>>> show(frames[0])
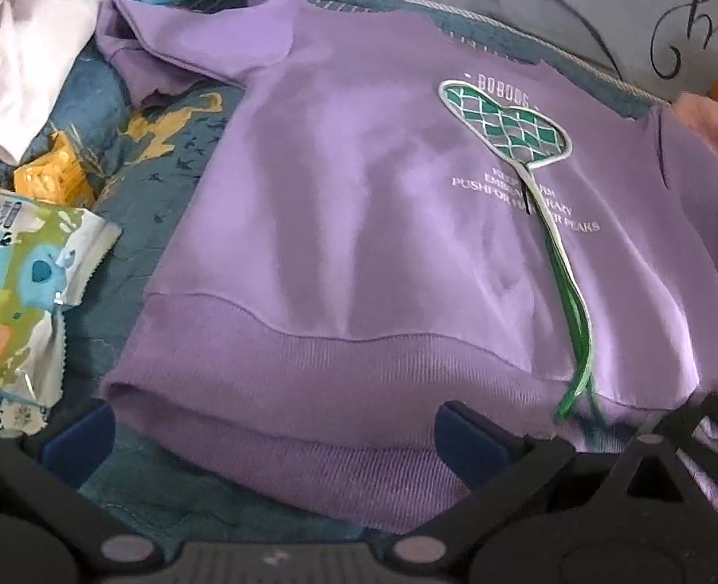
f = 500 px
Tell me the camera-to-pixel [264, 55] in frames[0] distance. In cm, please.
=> About 36.4 centimeters from the camera.
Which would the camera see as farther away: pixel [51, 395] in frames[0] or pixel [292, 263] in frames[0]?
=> Pixel [292, 263] in frames[0], I'd say.
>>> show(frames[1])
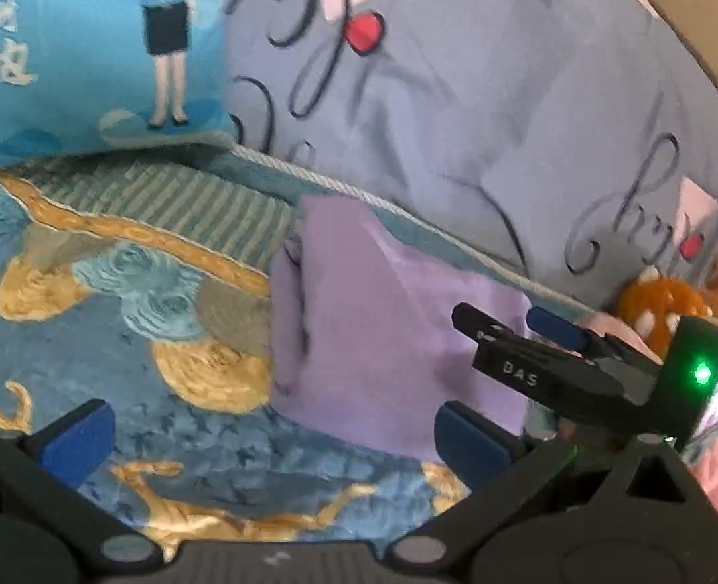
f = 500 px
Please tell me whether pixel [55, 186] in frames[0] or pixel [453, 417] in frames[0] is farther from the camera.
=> Pixel [55, 186] in frames[0], it's more distant.
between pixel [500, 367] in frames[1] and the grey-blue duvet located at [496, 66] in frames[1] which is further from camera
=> The grey-blue duvet located at [496, 66] in frames[1].
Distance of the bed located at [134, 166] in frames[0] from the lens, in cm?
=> 30.9 centimeters.
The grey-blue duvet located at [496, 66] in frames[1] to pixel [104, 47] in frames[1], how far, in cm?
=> It's about 40.1 centimeters.
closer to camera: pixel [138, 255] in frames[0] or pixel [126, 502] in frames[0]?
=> Pixel [126, 502] in frames[0], by the look of it.
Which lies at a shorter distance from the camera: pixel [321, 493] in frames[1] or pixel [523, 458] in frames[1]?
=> The nearer one is pixel [523, 458] in frames[1].
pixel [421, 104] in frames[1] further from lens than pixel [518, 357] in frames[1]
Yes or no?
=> yes
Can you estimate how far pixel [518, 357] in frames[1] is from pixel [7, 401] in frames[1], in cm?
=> Roughly 29.1 centimeters.
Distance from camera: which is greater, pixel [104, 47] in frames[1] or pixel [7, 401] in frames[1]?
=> Pixel [104, 47] in frames[1] is farther.
